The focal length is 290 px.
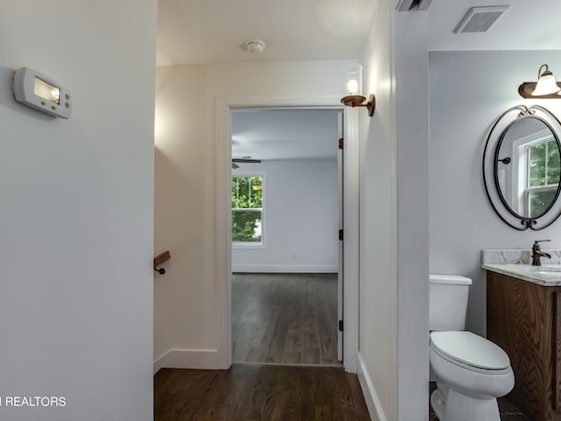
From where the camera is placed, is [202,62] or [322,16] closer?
[322,16]

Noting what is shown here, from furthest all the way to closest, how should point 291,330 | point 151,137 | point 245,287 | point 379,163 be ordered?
point 245,287
point 291,330
point 379,163
point 151,137

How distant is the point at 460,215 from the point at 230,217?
174 cm

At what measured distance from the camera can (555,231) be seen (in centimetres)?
199

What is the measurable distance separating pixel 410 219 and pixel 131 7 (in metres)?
1.38

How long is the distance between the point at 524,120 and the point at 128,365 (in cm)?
277

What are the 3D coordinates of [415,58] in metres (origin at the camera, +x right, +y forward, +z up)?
(0.58, 1.21, 0.65)

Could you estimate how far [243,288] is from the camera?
509 centimetres

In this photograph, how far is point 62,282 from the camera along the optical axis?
814 mm

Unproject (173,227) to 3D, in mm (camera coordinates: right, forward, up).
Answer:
(-853, 2348, -133)

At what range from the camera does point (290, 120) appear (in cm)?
365

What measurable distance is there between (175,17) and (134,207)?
1.36 meters

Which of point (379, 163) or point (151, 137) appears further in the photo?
point (379, 163)

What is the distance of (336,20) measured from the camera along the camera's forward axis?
1.78 metres

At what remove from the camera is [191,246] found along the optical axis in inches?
91.8

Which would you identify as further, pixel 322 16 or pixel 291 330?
pixel 291 330

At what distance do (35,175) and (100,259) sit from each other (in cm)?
32

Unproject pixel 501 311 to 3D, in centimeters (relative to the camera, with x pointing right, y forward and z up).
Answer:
(148, 187, -67)

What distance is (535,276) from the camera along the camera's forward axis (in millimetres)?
1594

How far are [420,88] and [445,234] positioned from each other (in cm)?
127

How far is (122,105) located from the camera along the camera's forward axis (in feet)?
3.50

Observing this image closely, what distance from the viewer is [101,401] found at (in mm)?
947

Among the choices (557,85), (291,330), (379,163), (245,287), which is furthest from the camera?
(245,287)
